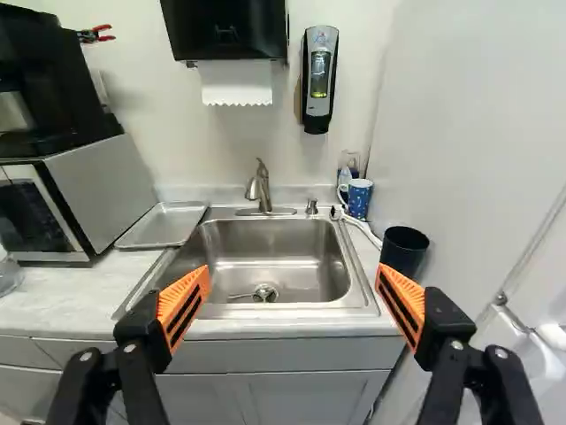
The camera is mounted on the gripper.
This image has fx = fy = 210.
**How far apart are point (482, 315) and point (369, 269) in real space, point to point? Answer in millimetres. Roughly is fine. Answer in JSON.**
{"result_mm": 291}

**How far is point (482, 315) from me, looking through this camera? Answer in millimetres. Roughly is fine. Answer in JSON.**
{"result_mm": 320}

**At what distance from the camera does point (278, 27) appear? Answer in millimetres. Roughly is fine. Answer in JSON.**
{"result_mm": 494}

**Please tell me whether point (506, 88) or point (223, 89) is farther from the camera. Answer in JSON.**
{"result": "point (223, 89)"}

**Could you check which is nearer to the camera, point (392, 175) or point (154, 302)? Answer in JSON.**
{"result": "point (154, 302)"}

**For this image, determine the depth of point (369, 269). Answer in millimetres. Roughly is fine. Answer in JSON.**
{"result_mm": 602}

